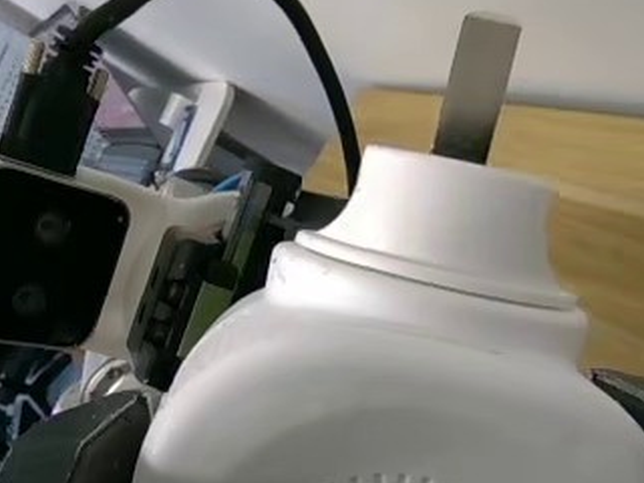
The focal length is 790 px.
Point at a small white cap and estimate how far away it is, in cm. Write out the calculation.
Pixel: (429, 218)
Edge pixels: (432, 285), (459, 161)
Size in the image = sqrt((459 - 432)^2 + (285 - 161)^2) = 127 px
Real size: about 1.3 cm
Depth = focal length * real size / size in the image = 790 * 1.3 / 127 = 8.1 cm
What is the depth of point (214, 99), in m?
1.02
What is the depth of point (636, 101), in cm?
43.1
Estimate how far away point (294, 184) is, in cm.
21.9
